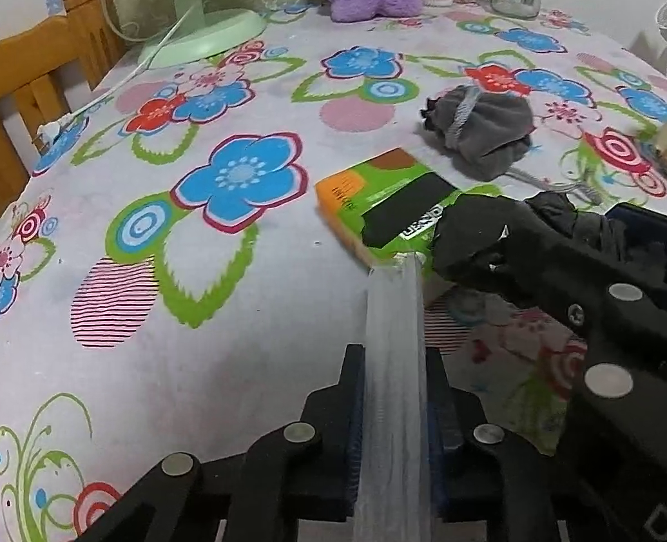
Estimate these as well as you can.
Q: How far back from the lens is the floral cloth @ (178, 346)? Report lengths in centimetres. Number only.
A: 16.1
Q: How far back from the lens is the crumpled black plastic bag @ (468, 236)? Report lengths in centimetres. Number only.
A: 12.0
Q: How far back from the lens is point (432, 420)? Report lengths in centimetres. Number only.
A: 8.4
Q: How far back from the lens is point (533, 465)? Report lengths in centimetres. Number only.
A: 6.2
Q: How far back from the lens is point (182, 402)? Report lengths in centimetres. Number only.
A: 14.5
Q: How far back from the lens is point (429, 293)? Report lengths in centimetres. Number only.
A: 15.0
